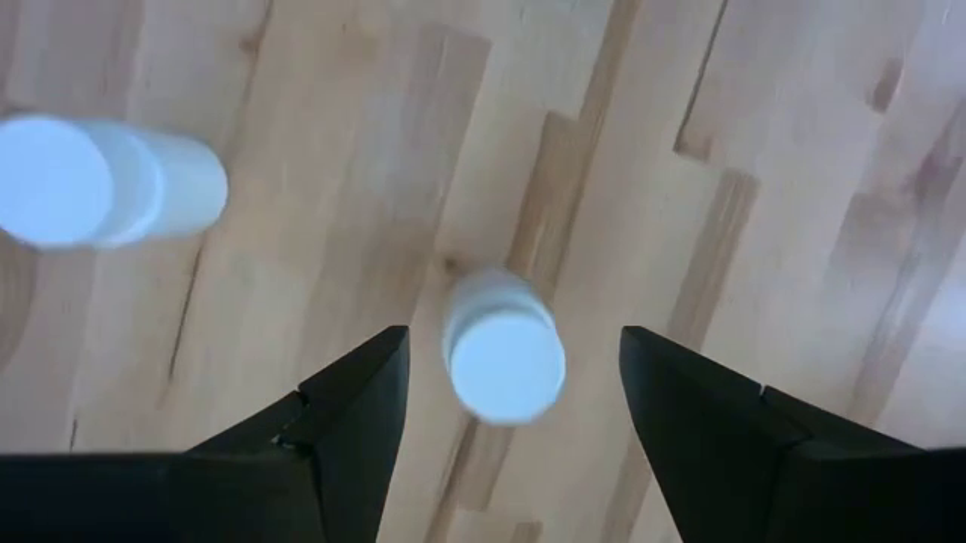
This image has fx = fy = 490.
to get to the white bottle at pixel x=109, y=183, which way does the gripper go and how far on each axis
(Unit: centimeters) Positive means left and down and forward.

[11.3, -3.1, 3.7]

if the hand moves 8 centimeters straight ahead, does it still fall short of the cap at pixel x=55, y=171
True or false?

false

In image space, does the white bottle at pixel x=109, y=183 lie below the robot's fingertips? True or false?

false

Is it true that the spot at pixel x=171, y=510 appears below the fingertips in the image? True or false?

true

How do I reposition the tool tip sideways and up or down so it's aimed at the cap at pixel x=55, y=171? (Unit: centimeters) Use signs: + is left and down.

[12.6, -3.5]

